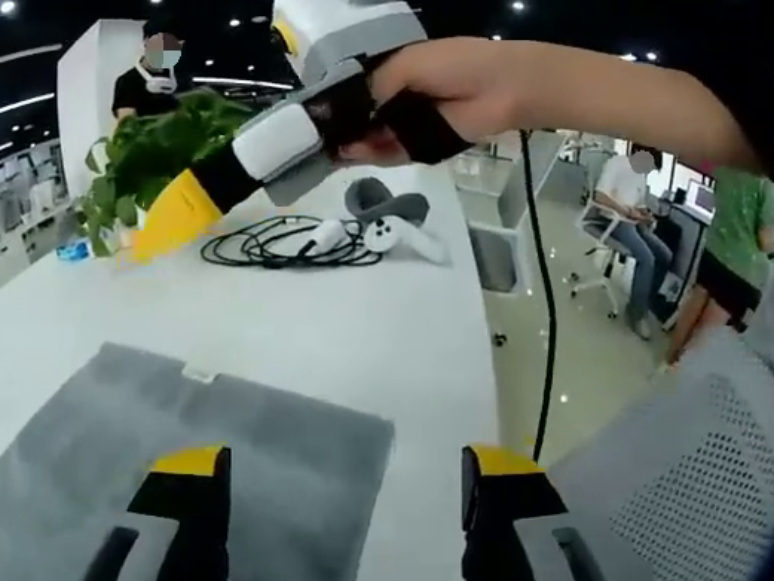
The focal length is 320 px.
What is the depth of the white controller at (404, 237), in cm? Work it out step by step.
Physical size: about 12.0 cm
Edges: (366, 230), (444, 245)
Apparent size = sqrt((444 - 366)^2 + (245 - 230)^2) = 79 px
Depth = focal length * physical size / apparent size = 320 * 12.0 / 79 = 48.6 cm
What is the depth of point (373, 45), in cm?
11.2
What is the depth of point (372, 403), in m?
0.245
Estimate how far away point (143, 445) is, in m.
0.191
